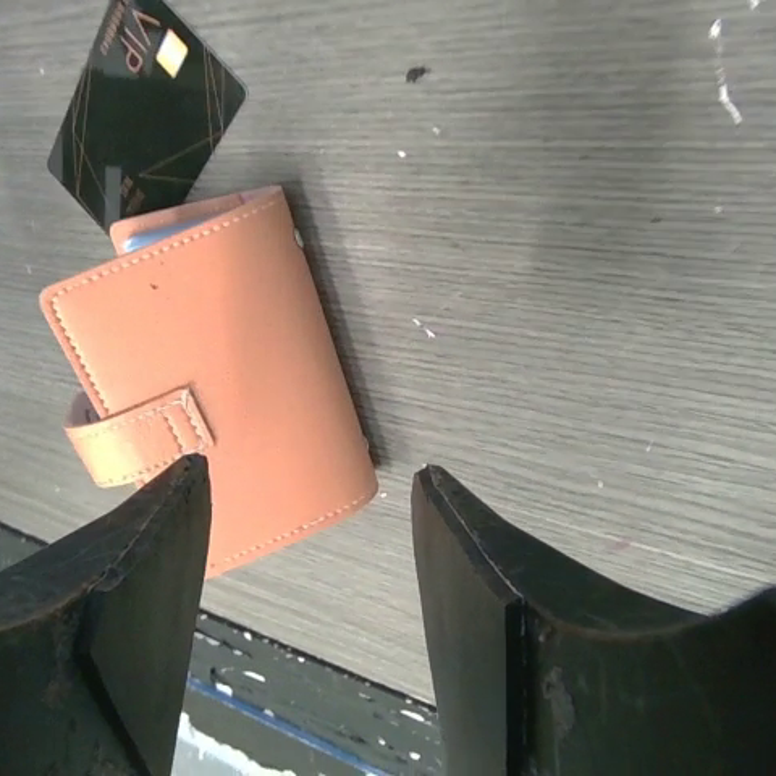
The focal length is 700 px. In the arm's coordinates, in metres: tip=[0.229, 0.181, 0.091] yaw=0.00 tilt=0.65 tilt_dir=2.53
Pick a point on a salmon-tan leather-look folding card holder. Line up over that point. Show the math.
Salmon-tan leather-look folding card holder: pixel (189, 324)
Spot straight below the gripper: (453, 333)
Offset right in the image: about -0.064 m
Offset up in the image: about 0.005 m
Image right, in the arm's axes = (cos(yaw), sin(yaw)) = (cos(0.00), sin(0.00)) = (1.000, 0.000)
Image up, in the arm's axes = (-sin(yaw), cos(yaw)) = (0.000, 1.000)
Move = offset right * image right + offset up * image up = -0.064 * (1.000, 0.000) + 0.005 * (0.000, 1.000) = (-0.064, 0.005) m
Target = tip + move = (0.229, 0.181) + (-0.064, 0.005) = (0.165, 0.186) m
Length of the move = sqrt((-0.064)^2 + 0.005^2) = 0.064 m
Lined up already (within 0.02 m)? 0.064 >= 0.02, so no
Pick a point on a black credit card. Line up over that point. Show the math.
Black credit card: pixel (156, 105)
Spot straight below the gripper: (453, 333)
Offset right in the image: about -0.106 m
Offset up in the image: about 0.056 m
Image right, in the arm's axes = (cos(yaw), sin(yaw)) = (cos(0.00), sin(0.00)) = (1.000, 0.000)
Image up, in the arm's axes = (-sin(yaw), cos(yaw)) = (0.000, 1.000)
Move = offset right * image right + offset up * image up = -0.106 * (1.000, 0.000) + 0.056 * (0.000, 1.000) = (-0.106, 0.056) m
Target = tip + move = (0.229, 0.181) + (-0.106, 0.056) = (0.123, 0.237) m
Length of the move = sqrt((-0.106)^2 + 0.056^2) = 0.120 m
Lined up already (within 0.02 m)? 0.120 >= 0.02, so no
